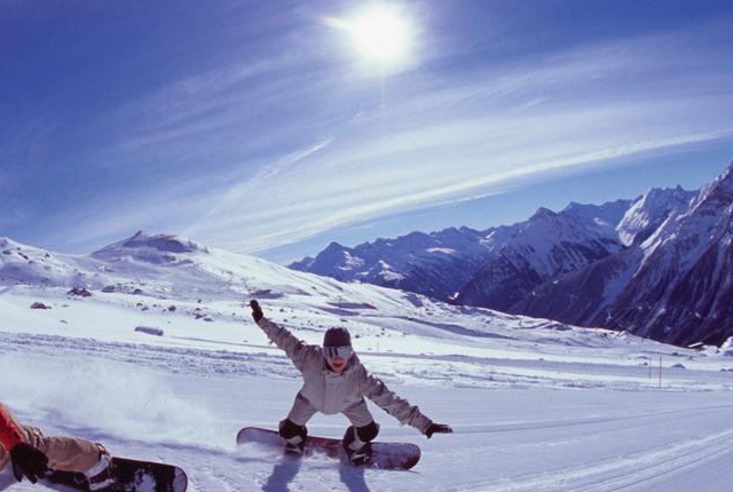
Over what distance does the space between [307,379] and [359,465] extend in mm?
871

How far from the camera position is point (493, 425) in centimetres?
709

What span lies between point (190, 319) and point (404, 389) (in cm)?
3237

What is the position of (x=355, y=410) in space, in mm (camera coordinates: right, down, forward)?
(-114, 1513, 4994)

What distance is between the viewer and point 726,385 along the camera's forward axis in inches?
777

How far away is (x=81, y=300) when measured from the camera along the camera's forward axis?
170 feet

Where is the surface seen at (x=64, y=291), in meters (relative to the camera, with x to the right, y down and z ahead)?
(-32.84, 4.96, 55.95)

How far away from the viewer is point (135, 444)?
15.4 ft

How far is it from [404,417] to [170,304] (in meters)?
59.4

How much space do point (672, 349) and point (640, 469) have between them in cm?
8478

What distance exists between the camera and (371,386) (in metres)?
4.94

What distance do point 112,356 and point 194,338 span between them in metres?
13.2

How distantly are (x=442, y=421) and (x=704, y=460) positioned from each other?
106 inches

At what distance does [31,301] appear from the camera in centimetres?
4443

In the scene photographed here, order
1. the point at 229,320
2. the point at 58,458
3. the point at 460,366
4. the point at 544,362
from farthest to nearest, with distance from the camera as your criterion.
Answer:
the point at 229,320, the point at 544,362, the point at 460,366, the point at 58,458

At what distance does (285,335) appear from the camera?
5.13m

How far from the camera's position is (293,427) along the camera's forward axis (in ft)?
16.4

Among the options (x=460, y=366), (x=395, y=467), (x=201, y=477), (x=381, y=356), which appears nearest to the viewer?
(x=201, y=477)

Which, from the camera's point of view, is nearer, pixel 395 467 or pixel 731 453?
pixel 395 467

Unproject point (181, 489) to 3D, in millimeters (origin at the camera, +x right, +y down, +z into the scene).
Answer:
(-1246, 1648, 3492)

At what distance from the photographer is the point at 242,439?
5.03 meters

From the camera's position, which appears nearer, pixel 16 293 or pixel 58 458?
pixel 58 458

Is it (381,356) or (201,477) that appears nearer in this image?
(201,477)
